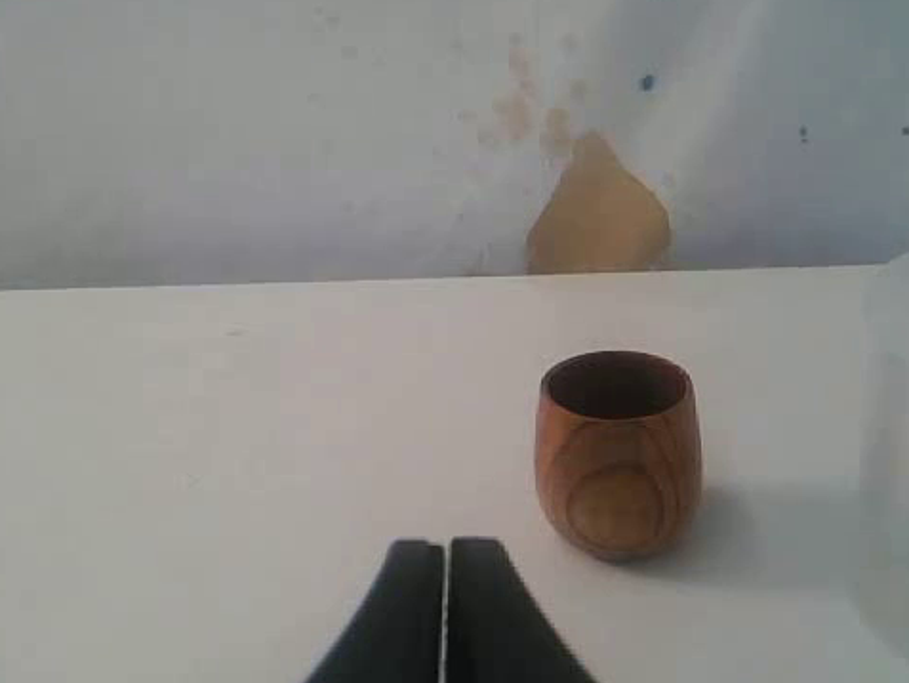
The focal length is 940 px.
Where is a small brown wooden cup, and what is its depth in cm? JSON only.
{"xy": [616, 445], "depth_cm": 39.3}
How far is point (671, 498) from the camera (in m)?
0.404
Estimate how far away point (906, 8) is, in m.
0.684
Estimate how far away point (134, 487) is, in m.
0.520
